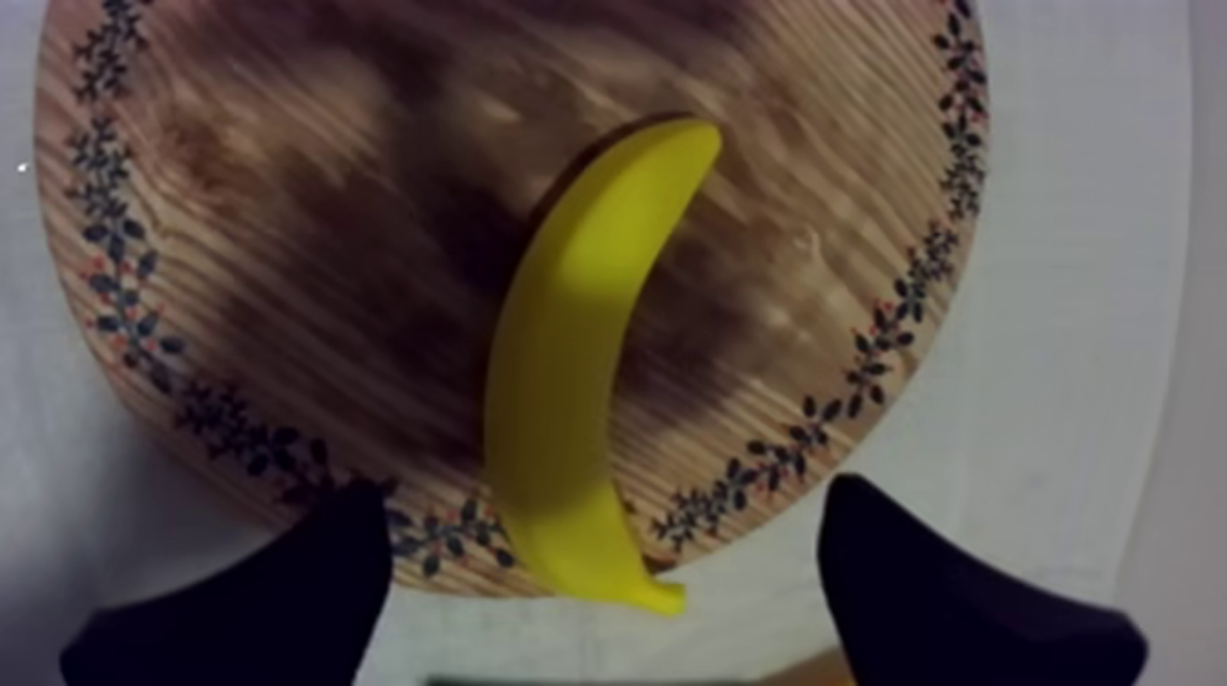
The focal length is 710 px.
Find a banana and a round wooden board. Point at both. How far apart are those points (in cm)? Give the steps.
Banana: at (576, 393), depth ≈ 17.1 cm
Round wooden board: at (276, 203), depth ≈ 16.5 cm
Offset across the image ≈ 9.2 cm
Depth offset = 17.1 - 16.5 = 0.6 cm
Straight-line distance = sqrt(offset across the image^2 + depth offset^2) = sqrt(9.2^2 + 0.6^2) = 9.2 cm
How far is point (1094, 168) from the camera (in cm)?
26.7
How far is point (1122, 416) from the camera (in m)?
0.321
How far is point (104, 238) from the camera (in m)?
0.145
